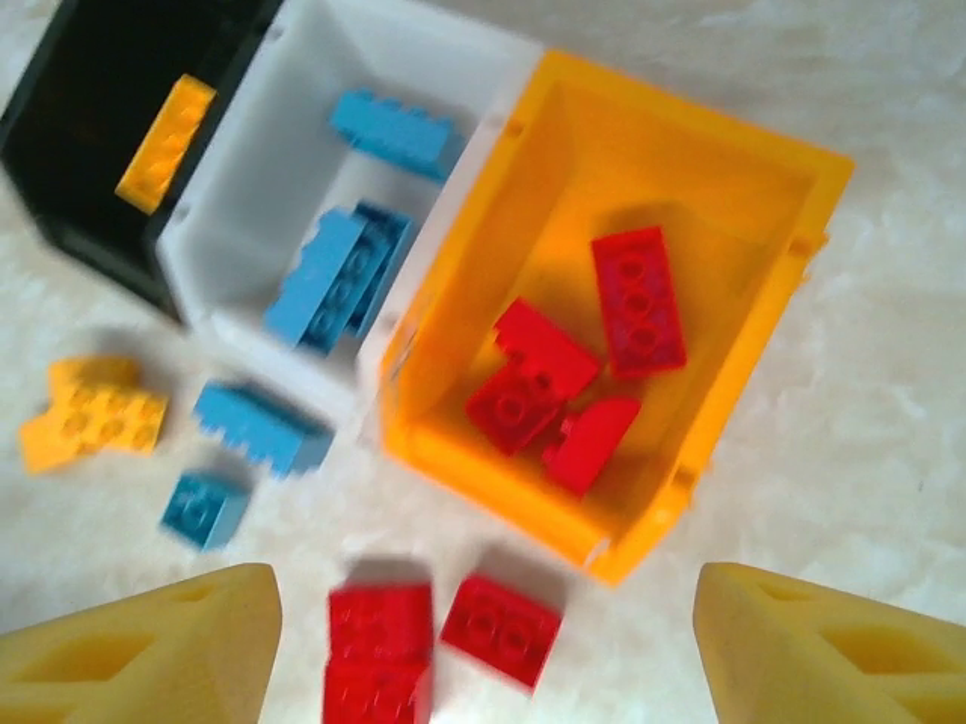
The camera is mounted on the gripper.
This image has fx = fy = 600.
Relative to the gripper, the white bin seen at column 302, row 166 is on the left.
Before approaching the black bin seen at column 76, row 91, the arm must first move twenty-one centimetres left and seven centimetres up.
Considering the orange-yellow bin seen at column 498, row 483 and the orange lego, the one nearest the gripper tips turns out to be the orange-yellow bin.
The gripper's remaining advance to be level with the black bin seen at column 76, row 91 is twenty-seven centimetres.
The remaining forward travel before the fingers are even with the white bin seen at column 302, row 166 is twenty-five centimetres.
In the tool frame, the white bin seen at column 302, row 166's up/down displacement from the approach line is three centimetres up.
